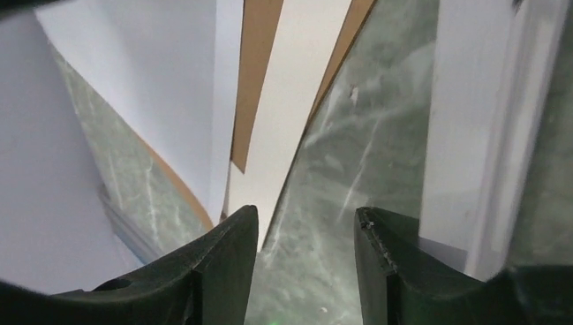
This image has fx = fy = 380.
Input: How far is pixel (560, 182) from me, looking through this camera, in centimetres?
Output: around 8.9 cm
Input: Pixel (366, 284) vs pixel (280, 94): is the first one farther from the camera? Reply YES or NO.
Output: NO
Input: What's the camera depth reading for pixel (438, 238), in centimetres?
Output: around 10.5 cm
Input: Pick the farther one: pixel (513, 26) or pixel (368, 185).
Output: pixel (368, 185)
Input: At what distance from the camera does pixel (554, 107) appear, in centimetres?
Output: around 8.4 cm
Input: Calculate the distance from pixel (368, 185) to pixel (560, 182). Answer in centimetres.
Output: around 6.4 cm
